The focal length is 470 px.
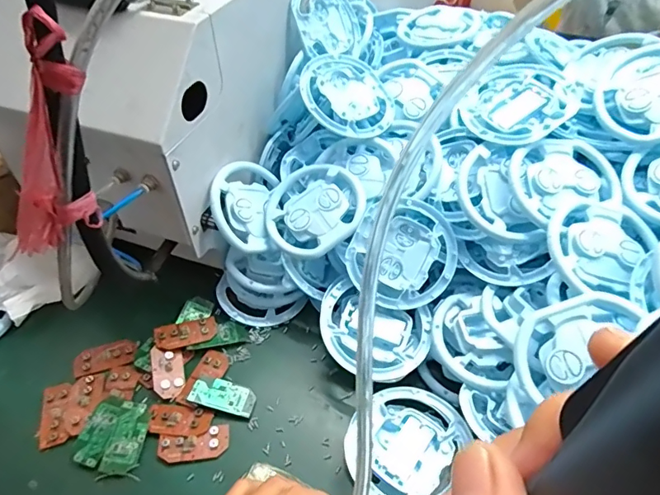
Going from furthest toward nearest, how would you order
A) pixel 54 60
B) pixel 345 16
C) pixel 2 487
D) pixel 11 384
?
pixel 345 16
pixel 11 384
pixel 2 487
pixel 54 60

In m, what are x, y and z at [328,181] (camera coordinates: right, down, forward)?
(-0.001, -0.069, 0.485)

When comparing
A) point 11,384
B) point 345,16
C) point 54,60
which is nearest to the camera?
point 54,60

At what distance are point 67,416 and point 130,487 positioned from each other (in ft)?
0.314

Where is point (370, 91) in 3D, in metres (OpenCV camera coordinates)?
(0.044, -0.172, 0.512)

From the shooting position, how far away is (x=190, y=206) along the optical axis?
0.443 m

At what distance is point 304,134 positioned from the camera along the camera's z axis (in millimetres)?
535

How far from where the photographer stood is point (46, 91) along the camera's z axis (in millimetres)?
230

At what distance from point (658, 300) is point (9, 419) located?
1.881ft

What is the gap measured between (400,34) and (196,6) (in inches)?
12.74

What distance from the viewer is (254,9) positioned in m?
0.459

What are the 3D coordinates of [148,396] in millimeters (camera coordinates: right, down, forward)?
(-175, 143, 449)

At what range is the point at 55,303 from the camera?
522 millimetres

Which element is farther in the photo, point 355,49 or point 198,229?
point 355,49

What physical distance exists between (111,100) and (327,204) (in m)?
0.226

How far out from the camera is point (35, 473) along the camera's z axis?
0.403 metres

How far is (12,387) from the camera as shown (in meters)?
0.459

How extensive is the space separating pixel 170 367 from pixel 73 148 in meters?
0.276

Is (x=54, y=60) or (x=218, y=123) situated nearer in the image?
(x=54, y=60)

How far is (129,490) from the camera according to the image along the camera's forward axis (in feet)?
1.297

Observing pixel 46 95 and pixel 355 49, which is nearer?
pixel 46 95

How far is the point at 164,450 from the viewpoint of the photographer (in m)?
0.411

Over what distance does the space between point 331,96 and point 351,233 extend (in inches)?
5.81
